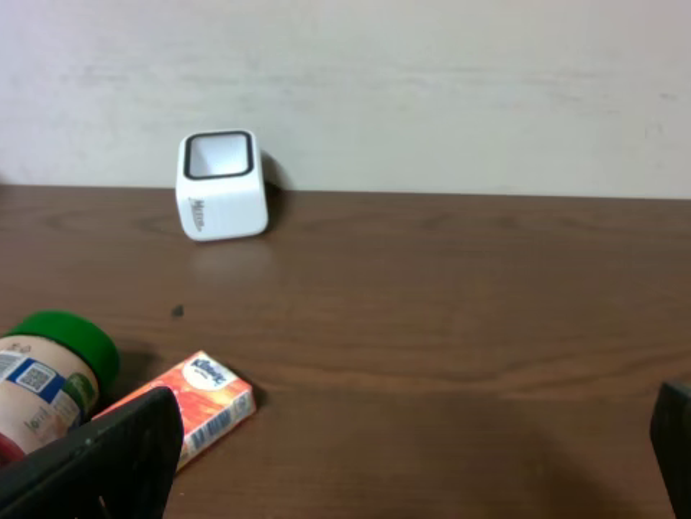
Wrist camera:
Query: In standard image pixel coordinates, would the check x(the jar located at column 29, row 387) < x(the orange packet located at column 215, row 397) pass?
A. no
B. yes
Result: B.
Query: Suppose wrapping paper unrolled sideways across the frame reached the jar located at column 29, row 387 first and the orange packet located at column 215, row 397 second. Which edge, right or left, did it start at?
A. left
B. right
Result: A.
